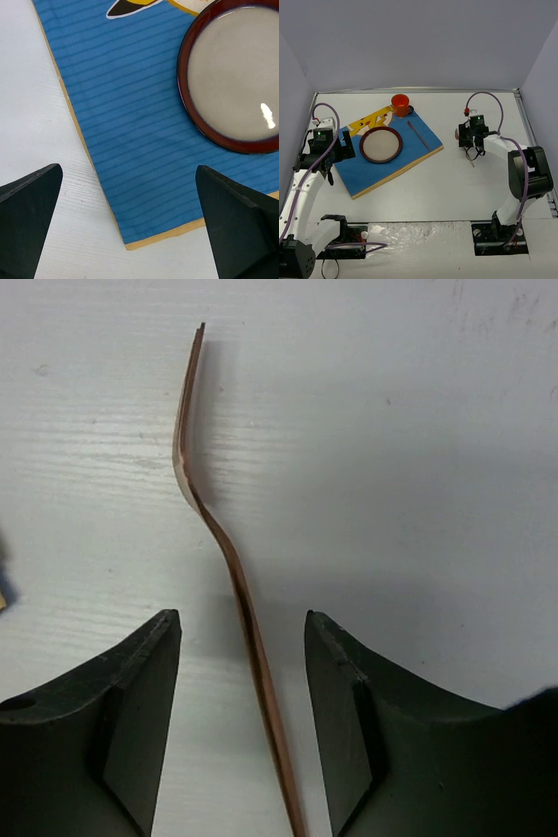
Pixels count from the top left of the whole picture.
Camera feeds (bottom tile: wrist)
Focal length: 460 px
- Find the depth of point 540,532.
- 17.2 centimeters
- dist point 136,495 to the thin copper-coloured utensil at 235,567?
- 4.6 centimeters
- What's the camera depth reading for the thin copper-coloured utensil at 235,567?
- 17.1 centimeters
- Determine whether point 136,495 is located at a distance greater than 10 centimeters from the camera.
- Yes
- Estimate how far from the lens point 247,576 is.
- 17.3 centimeters
